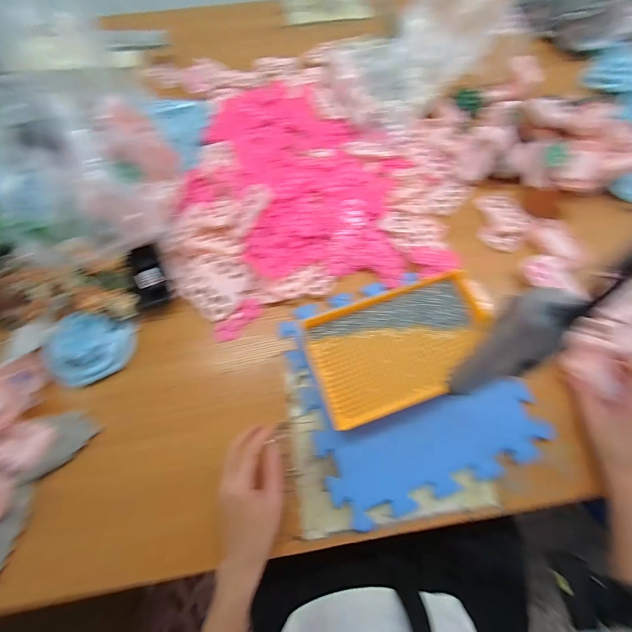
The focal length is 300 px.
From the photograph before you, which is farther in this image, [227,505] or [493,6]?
[493,6]

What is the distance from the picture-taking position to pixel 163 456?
38.7 centimetres

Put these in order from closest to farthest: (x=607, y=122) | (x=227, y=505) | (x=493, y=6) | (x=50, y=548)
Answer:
1. (x=227, y=505)
2. (x=50, y=548)
3. (x=493, y=6)
4. (x=607, y=122)

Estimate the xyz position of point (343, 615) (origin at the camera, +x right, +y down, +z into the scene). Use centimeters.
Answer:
(3.1, 34.5, 35.1)

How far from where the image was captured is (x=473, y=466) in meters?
0.373

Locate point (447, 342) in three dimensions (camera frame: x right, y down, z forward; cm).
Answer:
(17.7, 3.5, 41.1)

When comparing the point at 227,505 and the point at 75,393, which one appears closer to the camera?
the point at 227,505

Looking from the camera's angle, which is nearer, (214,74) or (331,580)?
(331,580)

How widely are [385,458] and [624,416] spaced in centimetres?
29.0

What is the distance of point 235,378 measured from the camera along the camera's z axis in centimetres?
43.3

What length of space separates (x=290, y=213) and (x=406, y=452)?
0.386 meters

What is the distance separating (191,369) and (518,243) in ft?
1.787

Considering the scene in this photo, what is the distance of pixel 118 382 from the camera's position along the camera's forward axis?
1.390ft

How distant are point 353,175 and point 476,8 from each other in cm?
39.9

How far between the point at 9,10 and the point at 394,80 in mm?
675

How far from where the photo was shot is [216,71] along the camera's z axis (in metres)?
0.685

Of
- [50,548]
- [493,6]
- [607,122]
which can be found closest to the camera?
[50,548]

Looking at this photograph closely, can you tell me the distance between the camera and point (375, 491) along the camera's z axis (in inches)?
14.25

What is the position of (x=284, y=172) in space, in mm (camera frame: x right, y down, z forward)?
(-54, -246, 523)

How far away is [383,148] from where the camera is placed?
573mm

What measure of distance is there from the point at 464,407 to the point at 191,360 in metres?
0.376

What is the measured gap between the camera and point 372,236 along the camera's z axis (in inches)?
19.37

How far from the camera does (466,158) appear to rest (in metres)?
0.556
